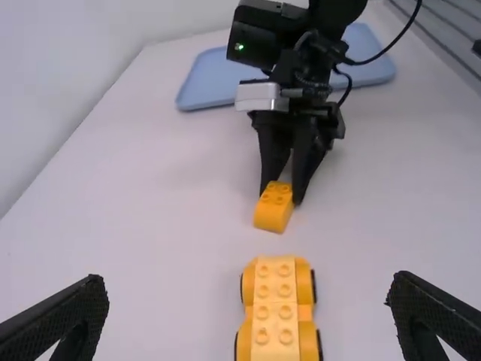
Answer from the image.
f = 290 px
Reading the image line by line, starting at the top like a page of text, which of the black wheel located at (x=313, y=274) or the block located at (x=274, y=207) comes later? the black wheel
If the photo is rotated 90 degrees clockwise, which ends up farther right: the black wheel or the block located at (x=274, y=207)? the block
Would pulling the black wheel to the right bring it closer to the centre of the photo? no
